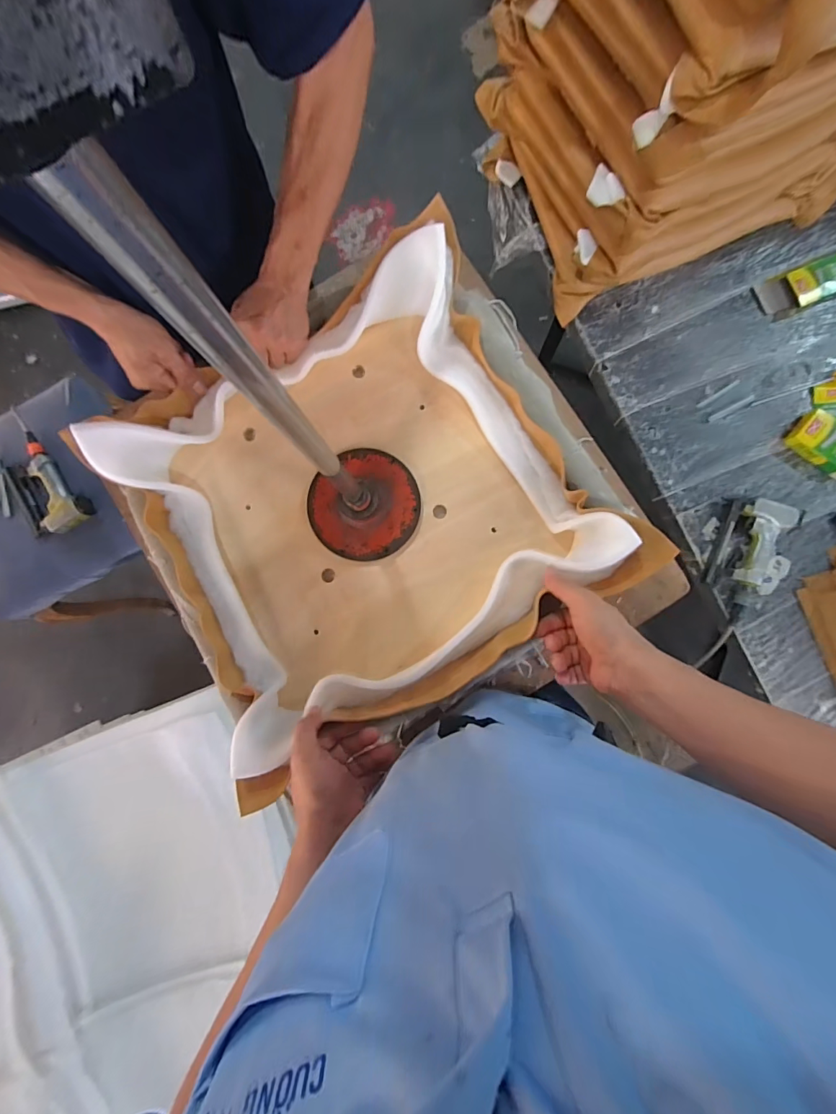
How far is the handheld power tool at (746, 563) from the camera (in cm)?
86.9
